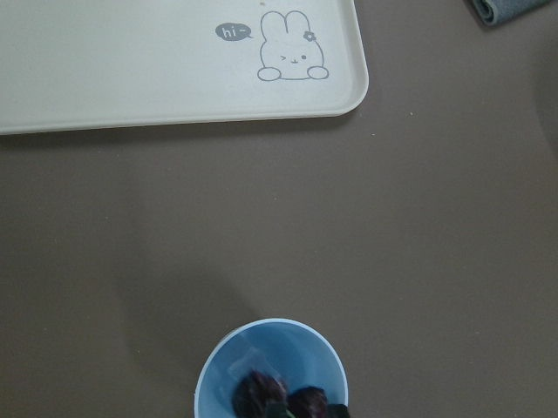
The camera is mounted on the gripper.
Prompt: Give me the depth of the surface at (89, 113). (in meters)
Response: 0.289 m

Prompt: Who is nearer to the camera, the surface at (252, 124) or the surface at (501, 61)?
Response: the surface at (252, 124)

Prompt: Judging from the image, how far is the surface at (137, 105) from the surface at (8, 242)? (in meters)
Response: 0.126 m

